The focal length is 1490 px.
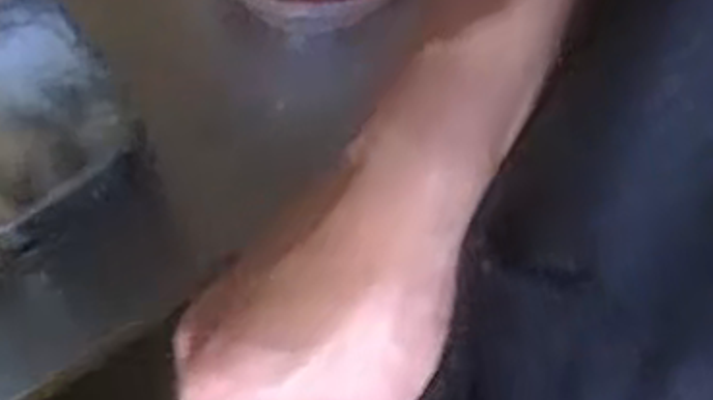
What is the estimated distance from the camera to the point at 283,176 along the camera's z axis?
0.802 meters

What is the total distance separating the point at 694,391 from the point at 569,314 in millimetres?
54

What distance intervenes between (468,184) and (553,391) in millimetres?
69

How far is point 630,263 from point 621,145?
3.4 cm

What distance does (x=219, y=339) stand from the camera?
468mm

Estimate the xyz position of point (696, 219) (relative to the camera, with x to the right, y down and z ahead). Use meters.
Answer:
(0.086, 0.005, 0.378)

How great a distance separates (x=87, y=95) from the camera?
0.788m

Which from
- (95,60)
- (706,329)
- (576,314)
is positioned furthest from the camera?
(95,60)

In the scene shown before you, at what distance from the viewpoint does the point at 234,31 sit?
2.718 ft

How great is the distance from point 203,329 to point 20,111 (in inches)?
13.28

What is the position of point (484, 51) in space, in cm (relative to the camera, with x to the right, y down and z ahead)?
(3.9, -4.5, 45.4)

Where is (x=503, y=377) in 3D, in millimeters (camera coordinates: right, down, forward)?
(48, 58, 492)

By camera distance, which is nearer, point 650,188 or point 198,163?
point 650,188

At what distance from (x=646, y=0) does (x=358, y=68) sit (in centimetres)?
43.9

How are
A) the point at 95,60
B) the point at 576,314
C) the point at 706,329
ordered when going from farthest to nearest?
the point at 95,60 → the point at 576,314 → the point at 706,329

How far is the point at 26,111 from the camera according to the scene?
0.778 metres

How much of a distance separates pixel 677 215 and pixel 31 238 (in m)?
0.442

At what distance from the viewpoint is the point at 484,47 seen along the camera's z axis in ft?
1.488

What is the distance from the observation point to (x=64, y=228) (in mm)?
758

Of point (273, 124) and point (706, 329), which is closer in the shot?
point (706, 329)

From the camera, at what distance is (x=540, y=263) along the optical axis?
1.481ft

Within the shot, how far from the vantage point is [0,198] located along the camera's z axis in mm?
763

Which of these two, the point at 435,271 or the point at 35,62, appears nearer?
the point at 435,271
